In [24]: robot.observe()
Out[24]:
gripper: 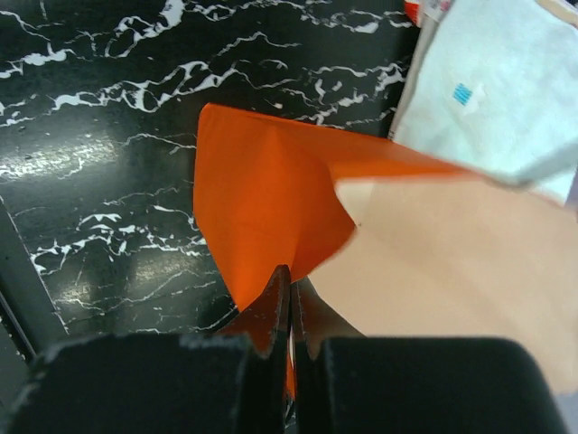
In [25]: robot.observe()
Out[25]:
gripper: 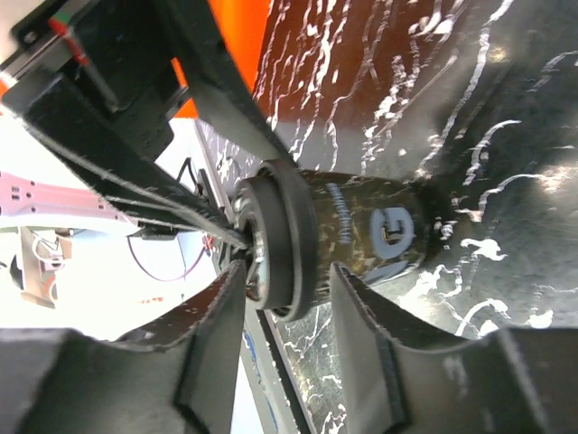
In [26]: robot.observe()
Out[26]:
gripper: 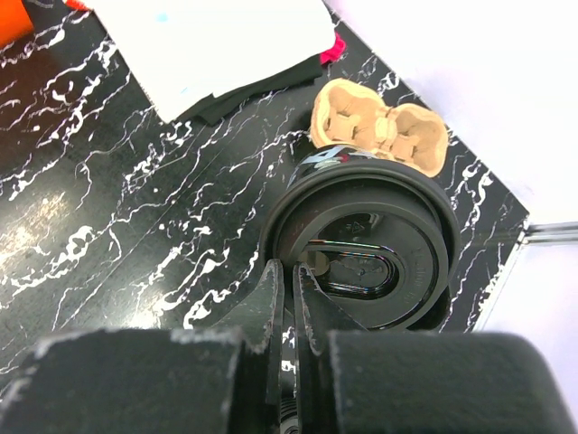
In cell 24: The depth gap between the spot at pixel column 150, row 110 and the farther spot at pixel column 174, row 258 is 6.2cm.
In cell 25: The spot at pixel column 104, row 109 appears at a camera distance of 16.9cm.
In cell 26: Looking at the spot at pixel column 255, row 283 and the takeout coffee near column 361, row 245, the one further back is the spot at pixel column 255, row 283.
